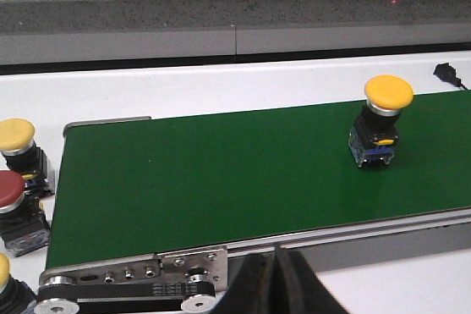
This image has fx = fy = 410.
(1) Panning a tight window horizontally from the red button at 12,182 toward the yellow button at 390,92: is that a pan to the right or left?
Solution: Right.
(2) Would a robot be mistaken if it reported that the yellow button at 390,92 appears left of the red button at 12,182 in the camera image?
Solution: Yes.
